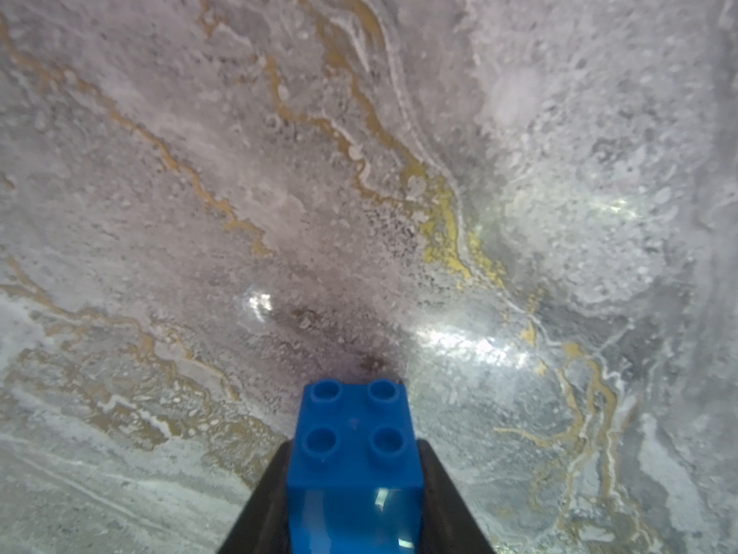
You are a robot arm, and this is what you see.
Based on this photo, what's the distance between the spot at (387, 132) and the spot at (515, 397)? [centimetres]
8.7 cm.

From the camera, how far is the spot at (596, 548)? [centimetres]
14.3 cm.

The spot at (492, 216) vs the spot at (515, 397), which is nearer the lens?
The spot at (492, 216).

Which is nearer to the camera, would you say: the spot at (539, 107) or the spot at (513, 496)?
The spot at (539, 107).

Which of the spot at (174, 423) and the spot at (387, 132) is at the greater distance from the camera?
The spot at (174, 423).

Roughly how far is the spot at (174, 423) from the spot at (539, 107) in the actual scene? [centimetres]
13.5 cm.

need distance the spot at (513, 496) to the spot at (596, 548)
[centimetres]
5.0 cm.

